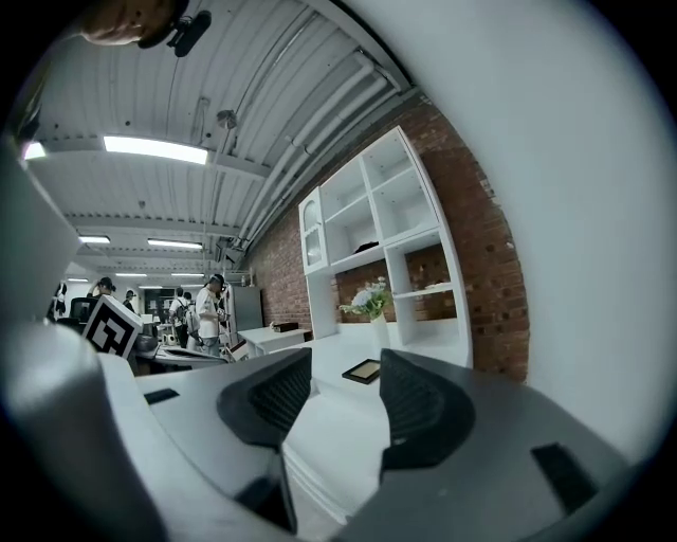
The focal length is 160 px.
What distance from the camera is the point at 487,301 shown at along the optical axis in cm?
63.1

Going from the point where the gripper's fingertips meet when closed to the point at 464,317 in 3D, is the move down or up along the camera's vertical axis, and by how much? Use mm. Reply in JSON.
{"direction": "down", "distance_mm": 118}

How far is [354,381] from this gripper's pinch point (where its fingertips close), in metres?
0.46

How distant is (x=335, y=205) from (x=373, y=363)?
1.11 metres

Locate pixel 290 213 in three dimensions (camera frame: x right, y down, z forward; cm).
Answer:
(-71.1, -81.2, 211.9)

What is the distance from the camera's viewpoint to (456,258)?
62.3 cm

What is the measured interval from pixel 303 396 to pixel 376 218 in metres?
0.81

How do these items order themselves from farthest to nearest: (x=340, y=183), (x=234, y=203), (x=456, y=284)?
(x=234, y=203) → (x=340, y=183) → (x=456, y=284)

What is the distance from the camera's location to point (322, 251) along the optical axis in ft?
3.51

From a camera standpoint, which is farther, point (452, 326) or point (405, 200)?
point (405, 200)

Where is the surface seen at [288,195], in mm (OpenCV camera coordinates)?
(-701, -1008, 1953)

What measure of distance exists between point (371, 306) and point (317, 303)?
72.3 cm

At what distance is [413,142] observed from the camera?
0.90 meters

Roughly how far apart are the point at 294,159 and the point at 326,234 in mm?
1402

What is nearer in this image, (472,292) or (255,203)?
(472,292)

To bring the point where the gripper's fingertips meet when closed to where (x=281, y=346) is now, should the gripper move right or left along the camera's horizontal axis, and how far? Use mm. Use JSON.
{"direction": "left", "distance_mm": 572}

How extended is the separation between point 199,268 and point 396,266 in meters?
5.58

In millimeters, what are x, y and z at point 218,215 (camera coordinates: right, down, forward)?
(-2395, -1088, 2585)

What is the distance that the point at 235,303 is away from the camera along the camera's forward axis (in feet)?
8.06

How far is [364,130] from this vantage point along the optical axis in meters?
1.22

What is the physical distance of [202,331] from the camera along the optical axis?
1.45 meters

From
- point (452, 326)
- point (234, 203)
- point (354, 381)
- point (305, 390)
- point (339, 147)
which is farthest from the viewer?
point (234, 203)

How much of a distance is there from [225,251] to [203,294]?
7.556 ft

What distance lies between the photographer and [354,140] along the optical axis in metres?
1.30

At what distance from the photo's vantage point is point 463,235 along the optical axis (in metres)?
0.72

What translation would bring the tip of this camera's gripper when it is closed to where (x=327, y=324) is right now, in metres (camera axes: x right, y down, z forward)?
(-0.102, 0.376, 1.134)

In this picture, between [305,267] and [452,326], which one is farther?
[305,267]
